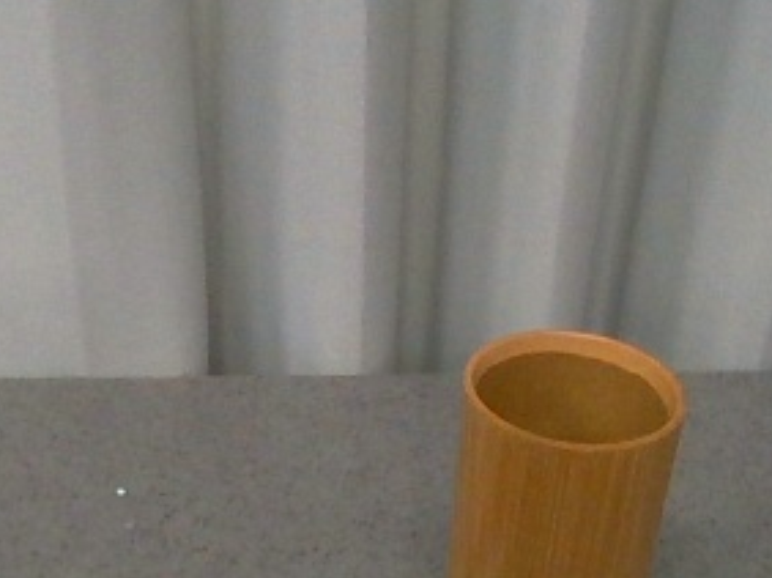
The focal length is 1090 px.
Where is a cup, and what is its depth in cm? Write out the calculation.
Position in the image: (537, 453)
Opposite edges: (456, 509), (658, 524)
Apparent span = √((658 - 456)² + (524 - 509)²) = 203 px
Physical span ≈ 7.3 cm
Depth = focal length · physical span / apparent span = 1090 · 7.3 / 203 = 39.2 cm
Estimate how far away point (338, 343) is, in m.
0.654
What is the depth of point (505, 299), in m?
0.660
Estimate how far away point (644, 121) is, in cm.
63.8
